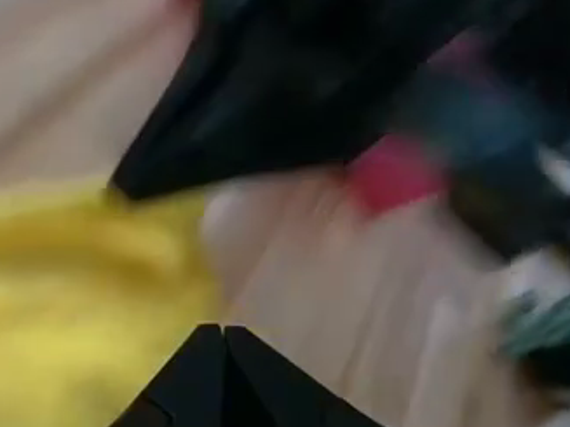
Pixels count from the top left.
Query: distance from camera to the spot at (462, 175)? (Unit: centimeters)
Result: 19.5 cm
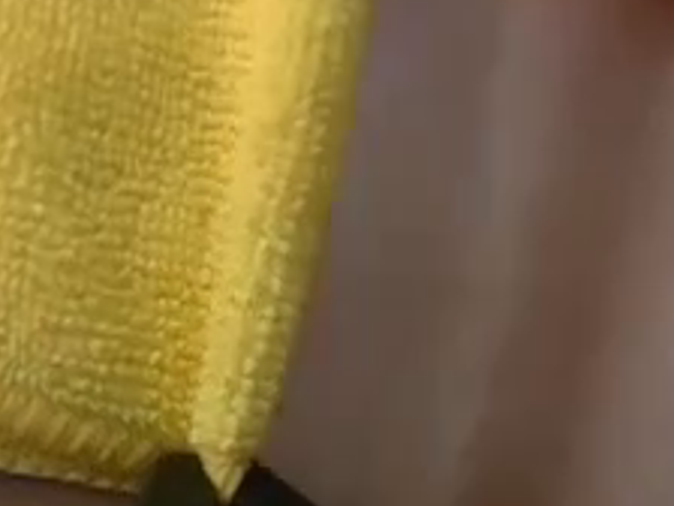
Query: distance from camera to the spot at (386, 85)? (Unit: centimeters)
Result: 11.1 cm
